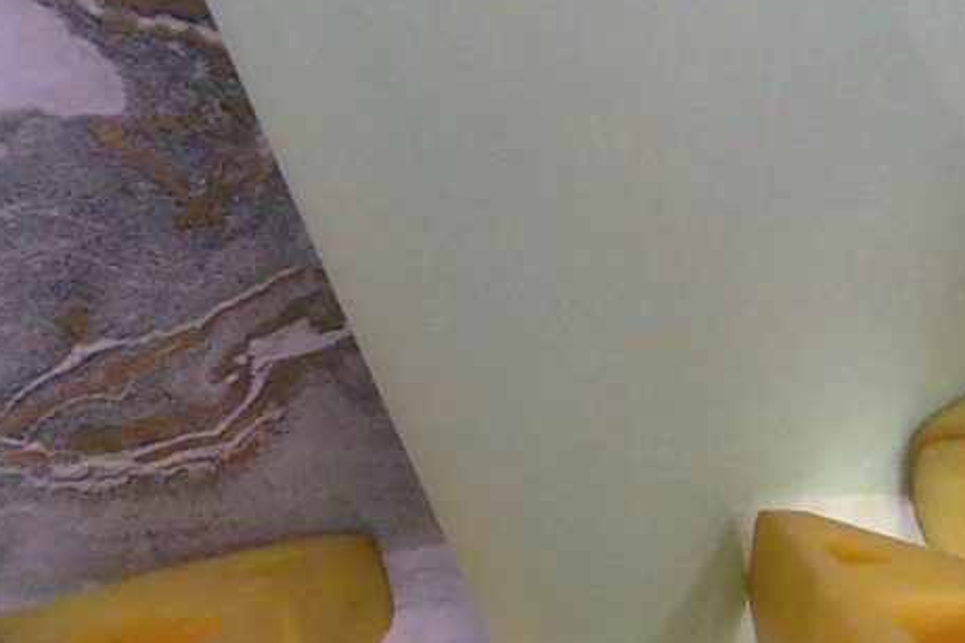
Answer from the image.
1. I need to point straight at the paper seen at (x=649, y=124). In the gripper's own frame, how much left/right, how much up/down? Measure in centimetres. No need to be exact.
1 cm to the right and 5 cm up
